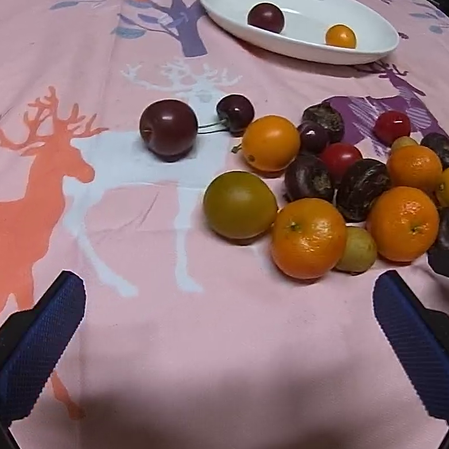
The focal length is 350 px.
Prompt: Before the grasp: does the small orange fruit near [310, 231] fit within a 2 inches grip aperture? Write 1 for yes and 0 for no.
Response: 1

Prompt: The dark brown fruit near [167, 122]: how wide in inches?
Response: 1.6

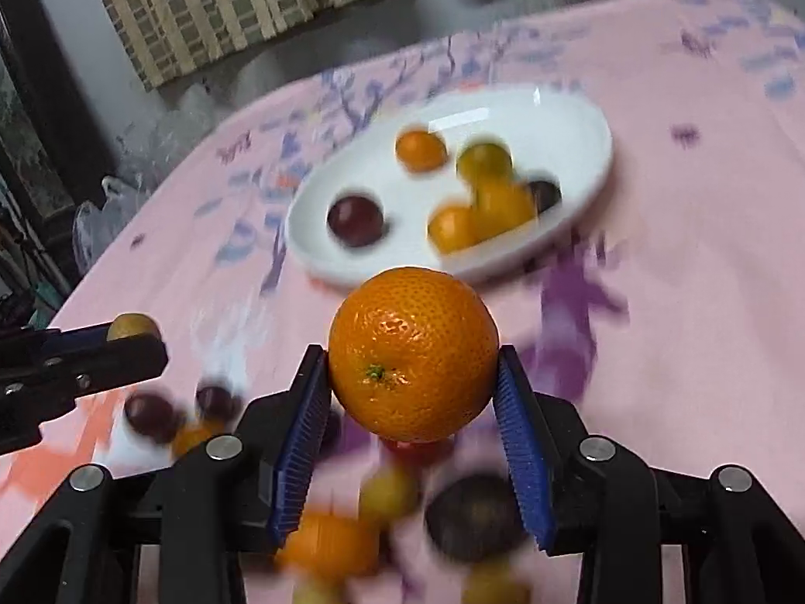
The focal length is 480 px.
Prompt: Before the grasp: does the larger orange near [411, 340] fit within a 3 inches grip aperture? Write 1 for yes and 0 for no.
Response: 1

